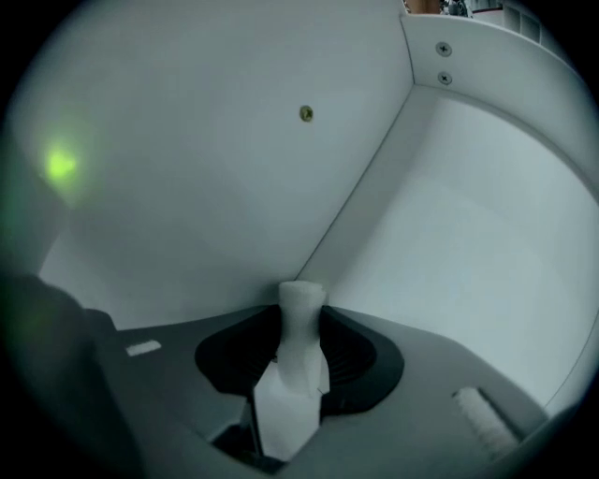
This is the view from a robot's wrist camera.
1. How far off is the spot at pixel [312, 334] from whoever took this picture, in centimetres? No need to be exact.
10
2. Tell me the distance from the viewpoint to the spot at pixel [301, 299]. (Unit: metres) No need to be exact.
0.10
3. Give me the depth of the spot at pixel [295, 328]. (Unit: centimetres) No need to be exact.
10
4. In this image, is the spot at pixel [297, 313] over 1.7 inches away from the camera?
Yes
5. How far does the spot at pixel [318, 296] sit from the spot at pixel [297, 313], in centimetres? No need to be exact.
2
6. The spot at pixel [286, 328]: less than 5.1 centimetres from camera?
No
